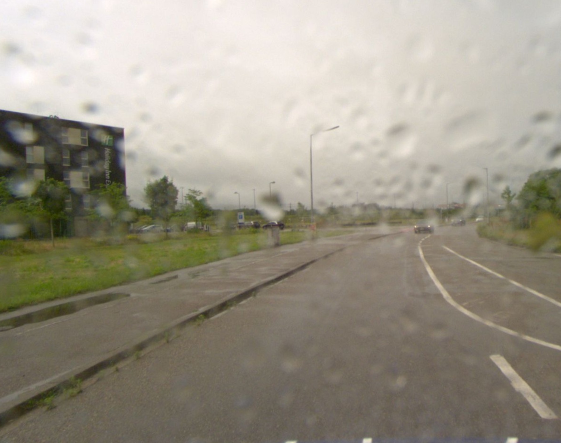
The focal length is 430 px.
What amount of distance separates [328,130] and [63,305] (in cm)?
2693

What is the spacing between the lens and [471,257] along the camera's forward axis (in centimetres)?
1716

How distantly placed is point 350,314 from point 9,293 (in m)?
8.79

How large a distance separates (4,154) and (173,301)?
6121 cm

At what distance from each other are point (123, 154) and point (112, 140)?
2489mm

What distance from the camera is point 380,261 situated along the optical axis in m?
16.6

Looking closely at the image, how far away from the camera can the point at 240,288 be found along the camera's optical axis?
1069 centimetres

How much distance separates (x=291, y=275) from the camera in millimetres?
12899

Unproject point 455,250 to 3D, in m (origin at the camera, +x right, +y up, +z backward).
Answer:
(9.18, -1.52, -20.91)

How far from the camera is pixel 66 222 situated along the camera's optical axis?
71.7 meters

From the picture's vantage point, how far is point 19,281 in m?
14.1

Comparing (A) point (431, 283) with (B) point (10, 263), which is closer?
(A) point (431, 283)

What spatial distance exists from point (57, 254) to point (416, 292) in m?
24.5

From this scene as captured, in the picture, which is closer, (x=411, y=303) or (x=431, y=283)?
(x=411, y=303)

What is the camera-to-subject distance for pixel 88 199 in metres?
67.9

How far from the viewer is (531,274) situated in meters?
11.7

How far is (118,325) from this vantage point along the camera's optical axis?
24.7ft

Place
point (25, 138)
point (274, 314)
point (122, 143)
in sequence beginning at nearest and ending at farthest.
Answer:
1. point (274, 314)
2. point (25, 138)
3. point (122, 143)

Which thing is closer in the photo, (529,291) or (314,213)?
(529,291)

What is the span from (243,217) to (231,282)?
54785 mm

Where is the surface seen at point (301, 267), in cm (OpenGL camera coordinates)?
(84, -154, -1447)

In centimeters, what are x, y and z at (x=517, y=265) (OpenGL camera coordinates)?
(832, -156, -1364)

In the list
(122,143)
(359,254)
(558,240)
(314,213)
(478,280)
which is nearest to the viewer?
(478,280)
